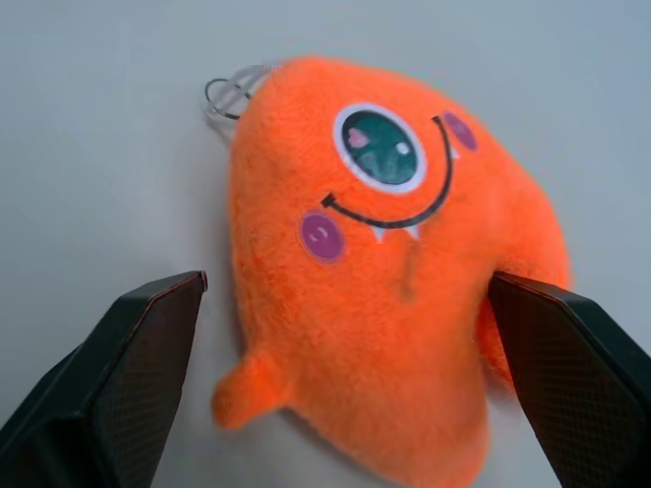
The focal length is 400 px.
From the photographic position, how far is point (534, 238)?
11.0 centimetres

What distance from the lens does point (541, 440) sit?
0.08 meters

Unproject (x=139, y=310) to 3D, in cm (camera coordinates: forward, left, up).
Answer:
(6.9, 3.1, -1.2)

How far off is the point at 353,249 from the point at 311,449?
0.05m

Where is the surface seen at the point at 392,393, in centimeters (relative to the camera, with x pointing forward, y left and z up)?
(8.5, -1.5, -3.2)

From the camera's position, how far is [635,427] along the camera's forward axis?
0.189 feet

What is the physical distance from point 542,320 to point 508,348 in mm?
11

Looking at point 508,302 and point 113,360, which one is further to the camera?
point 508,302

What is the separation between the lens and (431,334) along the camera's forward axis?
0.09 m

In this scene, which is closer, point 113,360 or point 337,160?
point 113,360

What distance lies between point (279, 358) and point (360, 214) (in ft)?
0.12

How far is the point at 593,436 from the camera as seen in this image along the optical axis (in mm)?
63

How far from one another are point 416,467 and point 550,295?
0.05 m

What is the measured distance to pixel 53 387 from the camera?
5.8cm

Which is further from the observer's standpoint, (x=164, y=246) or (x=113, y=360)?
(x=164, y=246)

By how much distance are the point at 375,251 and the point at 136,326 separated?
0.05m

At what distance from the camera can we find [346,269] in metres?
0.09

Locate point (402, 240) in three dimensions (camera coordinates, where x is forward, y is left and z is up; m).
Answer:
(0.093, -0.019, 0.001)

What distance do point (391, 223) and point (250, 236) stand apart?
0.107 feet

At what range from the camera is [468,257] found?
0.325 ft

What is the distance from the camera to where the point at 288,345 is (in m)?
0.09
